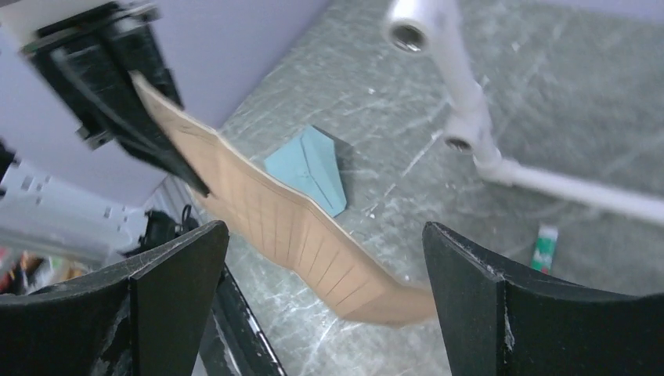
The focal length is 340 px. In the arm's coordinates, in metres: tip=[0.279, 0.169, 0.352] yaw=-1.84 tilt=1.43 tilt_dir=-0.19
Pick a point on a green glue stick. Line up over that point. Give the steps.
Green glue stick: at (547, 235)
Where the gripper would land: (464, 331)
Gap right in the image ≈ 0.115 m
Gap up in the image ≈ 0.095 m
Image right, in the arm's axes = (cos(yaw), sin(yaw)) = (cos(-1.84), sin(-1.84)) = (-0.266, -0.964)
Image up, in the arm's axes = (-sin(yaw), cos(yaw)) = (0.964, -0.266)
Move = gap right * image right + gap up * image up = 0.115 * (-0.266, -0.964) + 0.095 * (0.964, -0.266) = (0.061, -0.136) m
Goal = tip + move = (0.279, 0.169) + (0.061, -0.136) = (0.340, 0.033) m
Distance to move = sqrt(0.061^2 + (-0.136)^2) = 0.149 m
Lined up before moving (within 0.02 m)? 0.149 >= 0.02, so no
